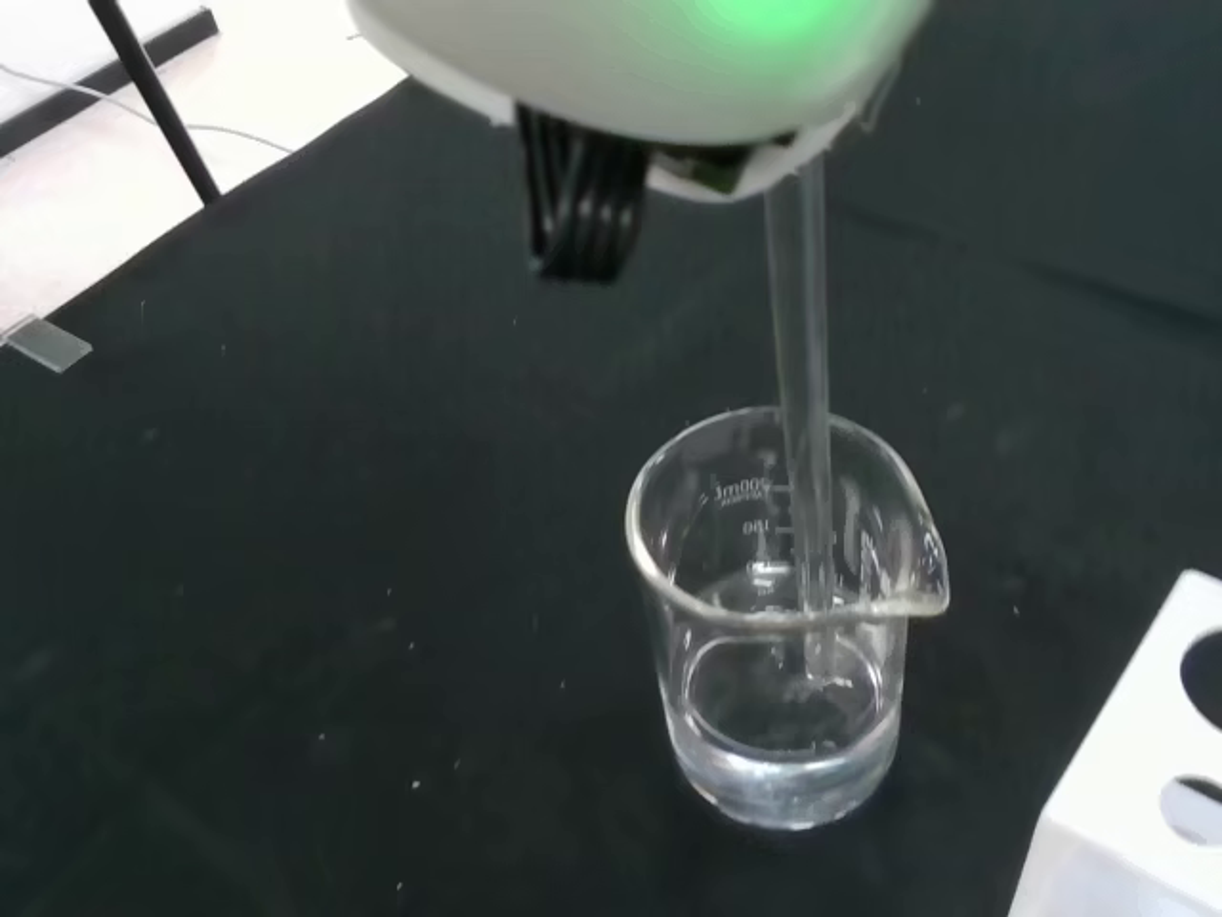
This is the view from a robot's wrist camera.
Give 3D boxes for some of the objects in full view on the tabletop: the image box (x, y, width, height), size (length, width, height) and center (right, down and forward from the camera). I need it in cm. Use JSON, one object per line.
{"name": "clear glass beaker", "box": [626, 407, 323, 422], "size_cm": [6.7, 6.6, 10.0], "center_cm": [4.3, 4.5, 30.2]}

